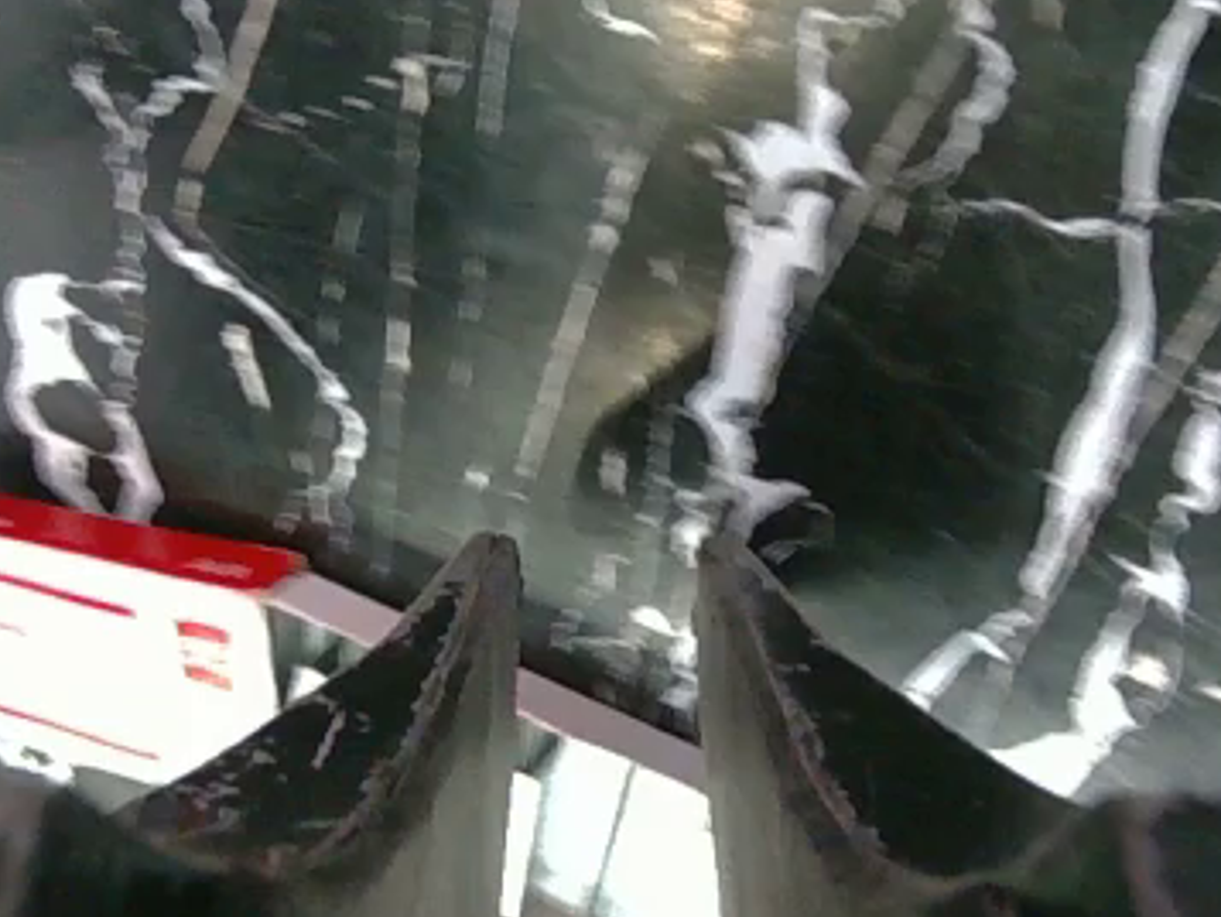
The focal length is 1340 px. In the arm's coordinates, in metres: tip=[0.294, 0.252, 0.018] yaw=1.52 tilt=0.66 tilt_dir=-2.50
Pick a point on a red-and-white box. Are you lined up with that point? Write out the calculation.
Red-and-white box: pixel (104, 644)
Spot straight below the gripper: (644, 548)
Offset right in the image ≈ -0.078 m
Offset up in the image ≈ -0.027 m
Image right, in the arm's axes = (cos(yaw), sin(yaw)) = (cos(1.52), sin(1.52)) = (0.051, 0.999)
Image up, in the arm's axes = (-sin(yaw), cos(yaw)) = (-0.999, 0.051)
Move = offset right × image right + offset up × image up = -0.078 × (0.051, 0.999) + (-0.027) × (-0.999, 0.051) = (0.023, -0.079) m
Target = tip + move = (0.294, 0.252) + (0.023, -0.079) = (0.317, 0.173) m
Distance to move = √(0.023² + (-0.079)²) = 0.082 m
Lined up (within 0.02 m)? 0.082 ≥ 0.02, so no
